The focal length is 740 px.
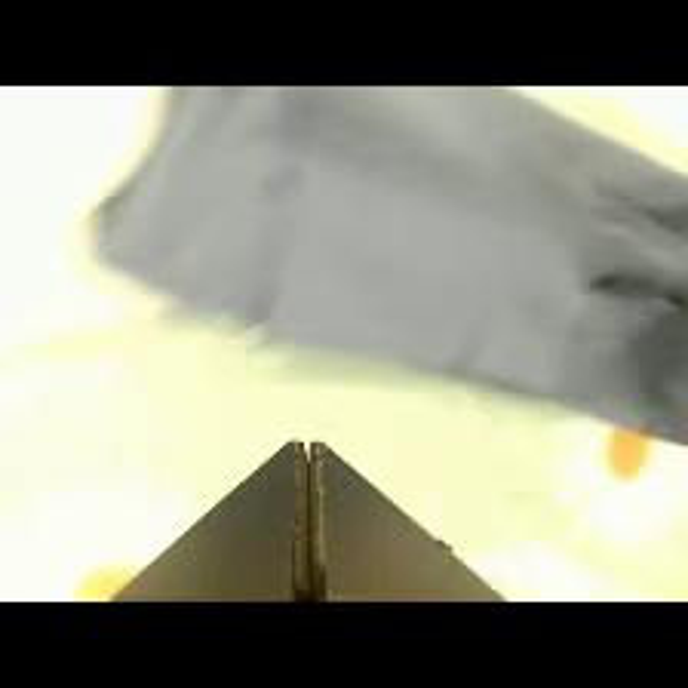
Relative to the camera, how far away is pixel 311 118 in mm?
350

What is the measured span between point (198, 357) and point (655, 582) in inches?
13.11

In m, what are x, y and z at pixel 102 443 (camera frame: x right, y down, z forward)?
(-0.098, 0.040, 0.333)

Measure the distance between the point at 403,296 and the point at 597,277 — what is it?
5.01 inches

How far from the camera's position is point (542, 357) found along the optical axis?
0.420 meters

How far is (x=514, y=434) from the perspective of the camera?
0.419m

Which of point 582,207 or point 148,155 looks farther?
point 582,207

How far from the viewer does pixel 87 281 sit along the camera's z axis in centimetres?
32.2

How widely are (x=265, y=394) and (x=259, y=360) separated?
1.7cm

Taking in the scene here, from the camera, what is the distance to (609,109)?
417mm

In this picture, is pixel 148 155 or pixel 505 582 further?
pixel 505 582

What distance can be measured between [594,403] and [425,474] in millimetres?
118

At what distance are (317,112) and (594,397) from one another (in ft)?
0.763

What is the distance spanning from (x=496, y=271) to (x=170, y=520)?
21.4 centimetres

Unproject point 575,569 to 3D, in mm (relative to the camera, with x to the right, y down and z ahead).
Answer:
(154, 130, 446)

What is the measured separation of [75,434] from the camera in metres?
0.328

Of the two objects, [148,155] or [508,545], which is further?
[508,545]

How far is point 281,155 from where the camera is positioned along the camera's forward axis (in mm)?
347

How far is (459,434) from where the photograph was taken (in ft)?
1.328

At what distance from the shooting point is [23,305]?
1.027 feet

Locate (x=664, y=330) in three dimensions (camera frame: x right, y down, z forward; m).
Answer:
(0.211, -0.016, 0.453)
